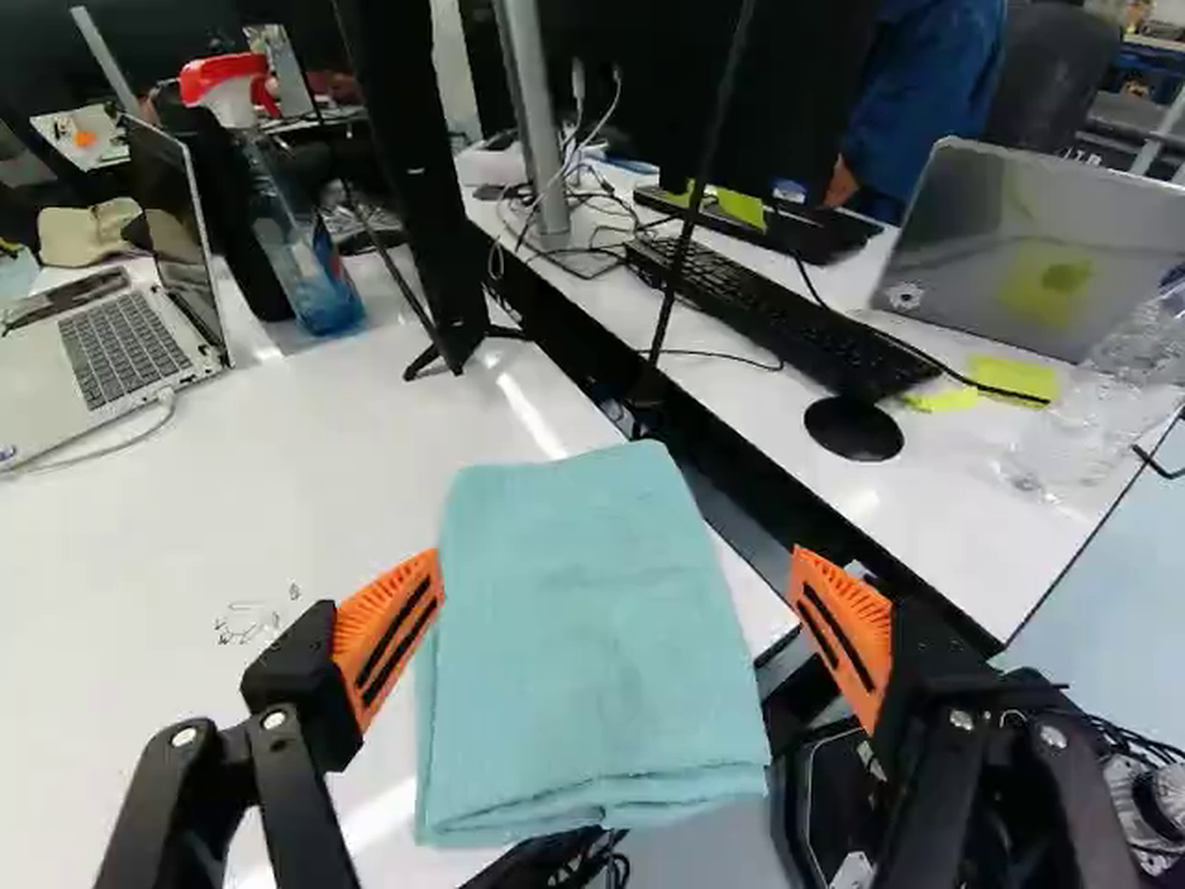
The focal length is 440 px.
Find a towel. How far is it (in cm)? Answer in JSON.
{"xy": [589, 556], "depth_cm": 32.4}
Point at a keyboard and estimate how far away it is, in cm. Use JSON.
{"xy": [778, 319], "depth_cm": 51.5}
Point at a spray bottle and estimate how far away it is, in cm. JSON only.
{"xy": [306, 260], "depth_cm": 49.9}
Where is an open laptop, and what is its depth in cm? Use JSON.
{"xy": [115, 343], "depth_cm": 52.1}
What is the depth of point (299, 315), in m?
0.530
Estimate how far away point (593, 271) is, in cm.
64.8
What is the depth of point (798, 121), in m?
0.415
